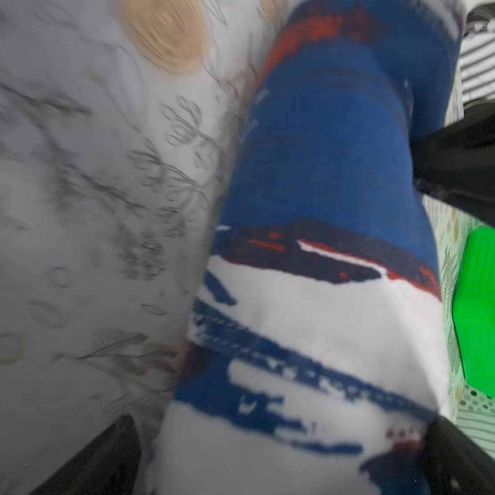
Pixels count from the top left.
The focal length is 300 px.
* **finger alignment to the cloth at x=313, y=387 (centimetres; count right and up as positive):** 0.8, 2.5
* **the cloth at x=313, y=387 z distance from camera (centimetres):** 7.9
